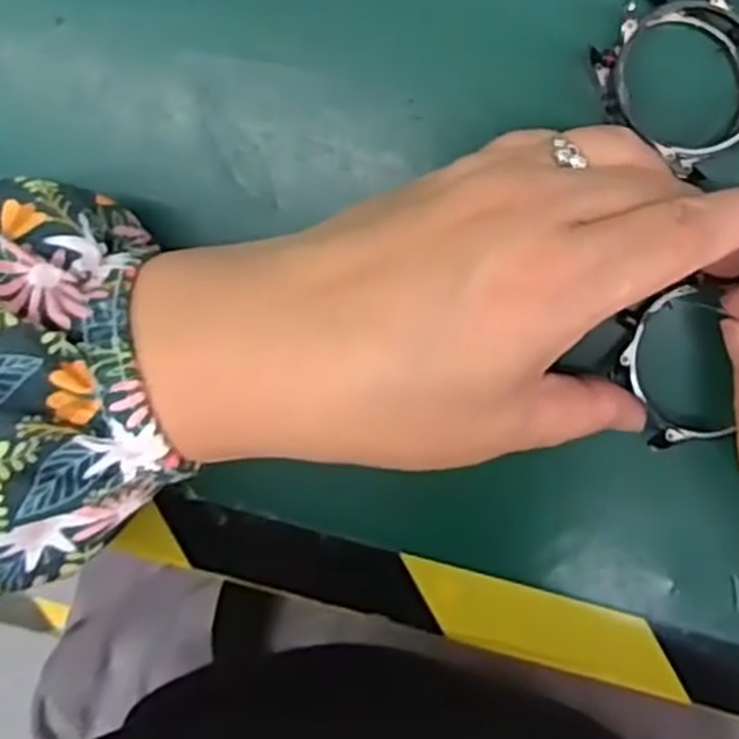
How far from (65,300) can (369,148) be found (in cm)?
9.3

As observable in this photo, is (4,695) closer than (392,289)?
No

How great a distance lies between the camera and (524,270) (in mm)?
184

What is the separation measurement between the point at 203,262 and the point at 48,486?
2.22 inches

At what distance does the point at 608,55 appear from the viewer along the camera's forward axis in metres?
0.219

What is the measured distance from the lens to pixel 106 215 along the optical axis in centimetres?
23.4

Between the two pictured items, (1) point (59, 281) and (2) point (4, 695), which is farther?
(2) point (4, 695)

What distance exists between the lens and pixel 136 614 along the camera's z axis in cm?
39.9

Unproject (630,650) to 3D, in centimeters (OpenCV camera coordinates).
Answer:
(8.1, 8.2, 26.6)

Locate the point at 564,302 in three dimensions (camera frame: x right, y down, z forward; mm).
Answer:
(45, -15, 185)

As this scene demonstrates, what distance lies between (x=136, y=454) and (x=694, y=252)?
134 millimetres

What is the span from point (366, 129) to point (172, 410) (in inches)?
3.89

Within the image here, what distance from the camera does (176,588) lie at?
1.283 feet

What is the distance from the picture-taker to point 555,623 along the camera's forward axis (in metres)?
0.269

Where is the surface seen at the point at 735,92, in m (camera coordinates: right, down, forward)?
(0.110, -0.082, 0.225)

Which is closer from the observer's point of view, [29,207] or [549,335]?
[549,335]

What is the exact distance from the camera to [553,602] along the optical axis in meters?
0.269

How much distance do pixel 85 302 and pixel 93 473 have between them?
3.7cm

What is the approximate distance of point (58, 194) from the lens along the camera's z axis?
0.218 meters

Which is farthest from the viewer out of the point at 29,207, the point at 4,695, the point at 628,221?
the point at 4,695

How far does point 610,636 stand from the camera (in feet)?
0.874

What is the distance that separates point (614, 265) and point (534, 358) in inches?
1.13

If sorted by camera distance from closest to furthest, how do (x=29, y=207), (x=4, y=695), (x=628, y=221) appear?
(x=628, y=221) < (x=29, y=207) < (x=4, y=695)
